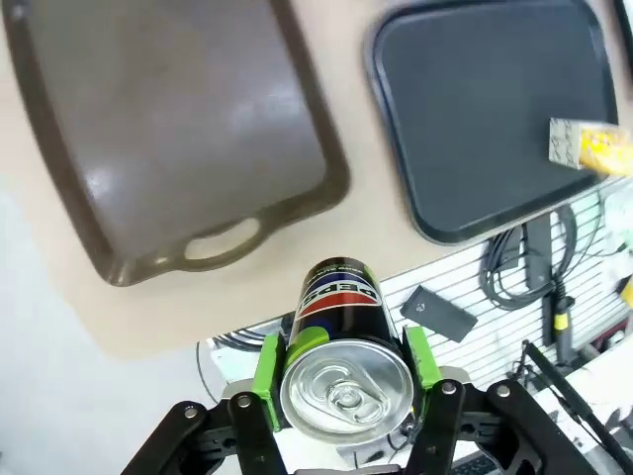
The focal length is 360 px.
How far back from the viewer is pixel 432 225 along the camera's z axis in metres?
0.388

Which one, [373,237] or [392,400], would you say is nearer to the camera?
[392,400]

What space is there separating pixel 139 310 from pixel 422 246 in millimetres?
345

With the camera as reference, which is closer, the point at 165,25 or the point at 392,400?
the point at 392,400

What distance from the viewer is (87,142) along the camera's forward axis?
309 mm

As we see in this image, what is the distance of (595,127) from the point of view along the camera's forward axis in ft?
1.047

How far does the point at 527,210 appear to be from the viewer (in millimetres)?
387

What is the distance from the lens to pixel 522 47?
31.8cm

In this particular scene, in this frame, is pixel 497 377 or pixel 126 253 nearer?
pixel 126 253

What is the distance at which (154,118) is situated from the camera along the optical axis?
31.1 cm

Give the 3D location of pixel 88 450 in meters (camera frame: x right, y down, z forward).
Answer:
(-1.405, 1.282, 1.621)

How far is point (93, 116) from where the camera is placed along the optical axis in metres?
0.300

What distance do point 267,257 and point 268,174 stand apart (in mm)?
93

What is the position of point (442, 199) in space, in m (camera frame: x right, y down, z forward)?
(0.139, -0.048, 0.377)

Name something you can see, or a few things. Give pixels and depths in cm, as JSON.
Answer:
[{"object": "Pepsi can", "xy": [341, 366], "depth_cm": 12.5}]

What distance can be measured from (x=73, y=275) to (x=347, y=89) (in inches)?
14.98

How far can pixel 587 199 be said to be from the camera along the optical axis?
577 millimetres

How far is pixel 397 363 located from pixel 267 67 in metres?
0.286
